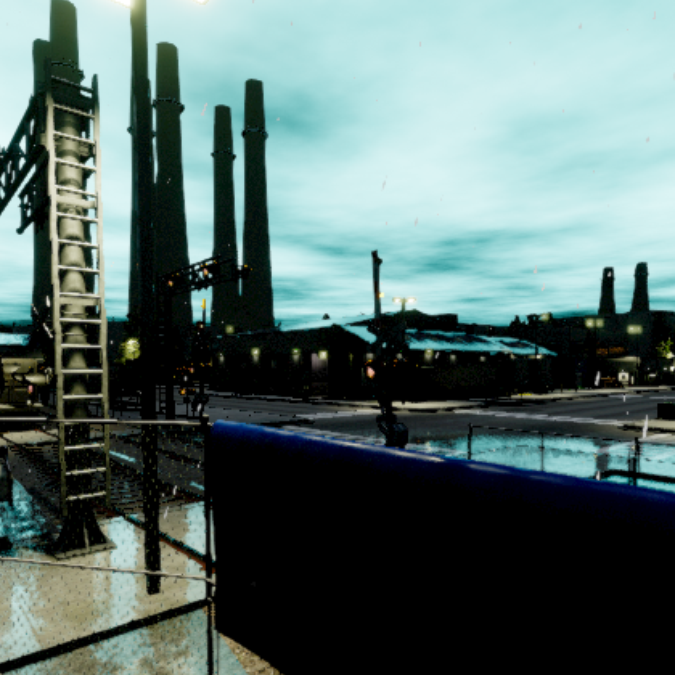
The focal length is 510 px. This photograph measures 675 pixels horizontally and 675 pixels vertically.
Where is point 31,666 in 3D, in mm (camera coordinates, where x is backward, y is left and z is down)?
(-6016, 3829, 4135)

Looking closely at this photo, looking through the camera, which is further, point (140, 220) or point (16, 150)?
point (16, 150)

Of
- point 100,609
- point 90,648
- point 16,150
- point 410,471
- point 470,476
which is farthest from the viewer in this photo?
point 16,150

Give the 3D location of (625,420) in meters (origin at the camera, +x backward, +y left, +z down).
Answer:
(-35.69, -20.43, 6.07)

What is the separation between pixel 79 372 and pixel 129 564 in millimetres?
3683

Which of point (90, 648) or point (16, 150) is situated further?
point (16, 150)

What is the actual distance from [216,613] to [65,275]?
7.71 meters

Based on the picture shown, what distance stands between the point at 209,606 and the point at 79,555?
585 centimetres

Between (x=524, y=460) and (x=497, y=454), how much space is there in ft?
5.17

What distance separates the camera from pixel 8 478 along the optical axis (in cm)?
993

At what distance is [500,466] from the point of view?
256 centimetres

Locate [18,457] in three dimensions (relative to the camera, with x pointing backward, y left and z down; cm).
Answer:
(-2110, 1328, 513)

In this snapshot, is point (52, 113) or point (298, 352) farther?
point (298, 352)

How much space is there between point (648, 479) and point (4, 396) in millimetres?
31823

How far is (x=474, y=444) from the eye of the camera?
2485cm

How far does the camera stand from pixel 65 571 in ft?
28.4

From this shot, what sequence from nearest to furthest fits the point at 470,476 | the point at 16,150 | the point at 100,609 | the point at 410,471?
the point at 470,476, the point at 410,471, the point at 100,609, the point at 16,150

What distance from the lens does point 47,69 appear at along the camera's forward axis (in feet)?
32.0

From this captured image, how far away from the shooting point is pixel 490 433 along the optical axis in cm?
2909

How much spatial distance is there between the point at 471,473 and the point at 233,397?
62.5m

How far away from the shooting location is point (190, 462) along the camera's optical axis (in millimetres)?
19461

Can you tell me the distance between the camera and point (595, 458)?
19.3 m

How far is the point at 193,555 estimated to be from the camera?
9.23 meters
